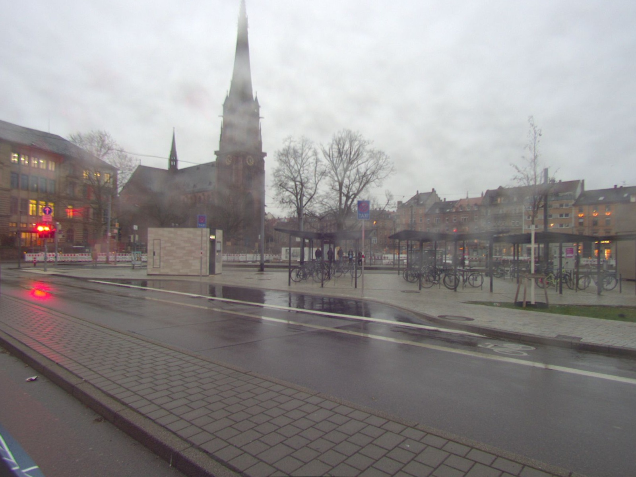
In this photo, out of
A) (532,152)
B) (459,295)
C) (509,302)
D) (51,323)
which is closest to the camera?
(51,323)

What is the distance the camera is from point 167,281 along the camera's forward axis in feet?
65.4

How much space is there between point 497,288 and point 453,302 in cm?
644

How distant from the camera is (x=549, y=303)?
14212mm

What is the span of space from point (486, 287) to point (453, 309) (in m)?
9.82

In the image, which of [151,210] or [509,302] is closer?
[509,302]

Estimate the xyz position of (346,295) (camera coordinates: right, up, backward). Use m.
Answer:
(1.02, -1.99, -14.16)

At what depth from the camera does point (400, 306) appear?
1117 centimetres

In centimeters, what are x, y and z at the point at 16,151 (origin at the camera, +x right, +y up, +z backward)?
(-5368, 1510, -6973)

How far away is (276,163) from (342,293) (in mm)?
50220

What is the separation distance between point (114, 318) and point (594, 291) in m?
39.4

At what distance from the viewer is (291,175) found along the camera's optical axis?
65.7 m

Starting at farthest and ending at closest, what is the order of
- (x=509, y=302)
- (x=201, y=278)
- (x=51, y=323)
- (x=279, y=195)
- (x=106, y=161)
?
(x=106, y=161) → (x=279, y=195) → (x=201, y=278) → (x=509, y=302) → (x=51, y=323)

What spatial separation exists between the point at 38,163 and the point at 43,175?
7.34ft

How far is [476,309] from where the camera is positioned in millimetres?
11262

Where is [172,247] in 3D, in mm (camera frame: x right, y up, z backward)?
(-8614, -524, -23307)

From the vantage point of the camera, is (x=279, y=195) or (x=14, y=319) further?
(x=279, y=195)

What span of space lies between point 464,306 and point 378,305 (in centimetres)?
275

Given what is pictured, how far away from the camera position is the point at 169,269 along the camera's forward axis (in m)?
23.3

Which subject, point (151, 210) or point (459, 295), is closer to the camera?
point (459, 295)

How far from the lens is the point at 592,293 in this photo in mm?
16971

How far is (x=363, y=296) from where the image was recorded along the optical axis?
45.5 feet

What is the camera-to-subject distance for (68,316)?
25.8ft
